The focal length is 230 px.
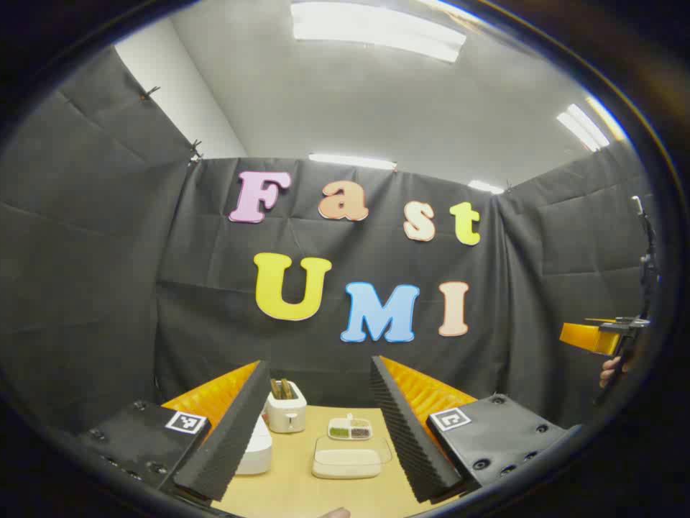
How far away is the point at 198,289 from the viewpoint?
1.501 ft

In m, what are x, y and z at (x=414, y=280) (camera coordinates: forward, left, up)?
(0.527, -0.166, -0.058)

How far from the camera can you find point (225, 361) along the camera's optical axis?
44.5 cm

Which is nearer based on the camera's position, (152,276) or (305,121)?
(152,276)

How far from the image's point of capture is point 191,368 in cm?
42.8

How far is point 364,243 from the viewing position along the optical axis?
1.704 feet

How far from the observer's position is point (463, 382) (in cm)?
53.0

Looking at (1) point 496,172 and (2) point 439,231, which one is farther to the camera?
(1) point 496,172

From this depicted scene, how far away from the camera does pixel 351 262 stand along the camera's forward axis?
510mm

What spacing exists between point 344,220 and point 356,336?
0.30 m

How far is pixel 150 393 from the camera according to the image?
0.34 meters

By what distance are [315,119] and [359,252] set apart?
1.25 m

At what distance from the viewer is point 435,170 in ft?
5.39

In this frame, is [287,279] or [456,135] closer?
[287,279]

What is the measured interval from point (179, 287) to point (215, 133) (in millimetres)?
1069

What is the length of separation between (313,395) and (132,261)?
0.57m

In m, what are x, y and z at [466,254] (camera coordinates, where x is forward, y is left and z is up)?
(0.560, -0.329, 0.016)
